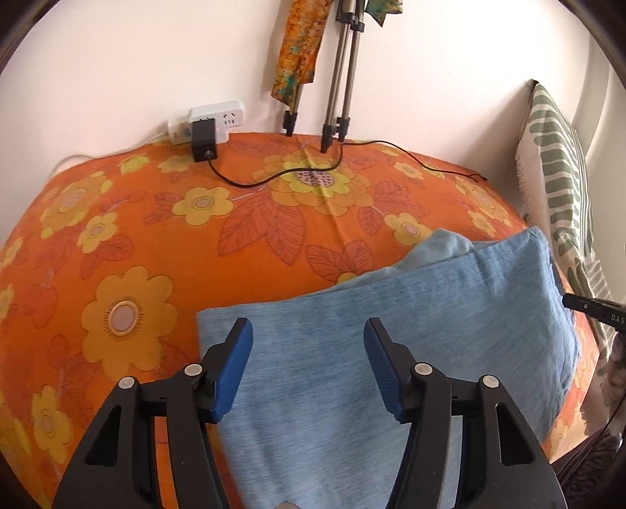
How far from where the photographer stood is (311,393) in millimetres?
127

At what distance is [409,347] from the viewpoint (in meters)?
0.156

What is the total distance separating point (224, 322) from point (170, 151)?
0.332 m

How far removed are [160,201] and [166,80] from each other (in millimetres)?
248

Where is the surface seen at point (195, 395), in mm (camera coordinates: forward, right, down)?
(64, -37, 44)

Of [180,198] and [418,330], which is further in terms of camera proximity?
[180,198]

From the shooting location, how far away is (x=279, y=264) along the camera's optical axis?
200 mm

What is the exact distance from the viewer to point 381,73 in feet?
1.097

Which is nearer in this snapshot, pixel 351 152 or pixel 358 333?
pixel 358 333

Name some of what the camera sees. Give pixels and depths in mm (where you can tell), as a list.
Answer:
- white power strip (230, 114): 302 mm
- thin black cord (309, 168)
- bright cloth (299, 51)
- counter (117, 243): 186 mm
- black plug (204, 143): 273 mm

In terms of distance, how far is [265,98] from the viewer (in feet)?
1.136

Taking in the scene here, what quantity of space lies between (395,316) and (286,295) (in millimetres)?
85

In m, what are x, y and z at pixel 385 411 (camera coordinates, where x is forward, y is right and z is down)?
(0.124, 0.048, 0.094)

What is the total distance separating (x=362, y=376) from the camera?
13.8 cm

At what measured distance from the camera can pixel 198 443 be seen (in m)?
0.044

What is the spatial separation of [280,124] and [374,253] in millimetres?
315

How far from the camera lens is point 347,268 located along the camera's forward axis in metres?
0.208

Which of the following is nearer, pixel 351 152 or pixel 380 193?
pixel 380 193
